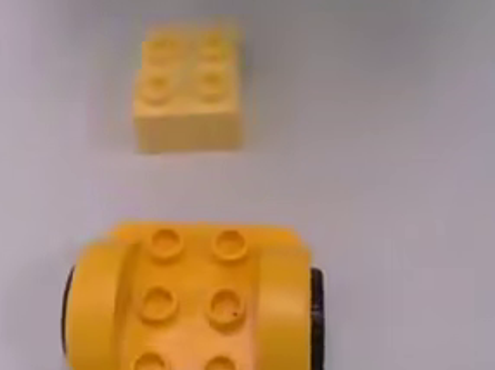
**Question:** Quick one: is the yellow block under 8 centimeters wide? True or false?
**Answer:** True.

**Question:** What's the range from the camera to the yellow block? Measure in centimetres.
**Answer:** 20.2 centimeters.

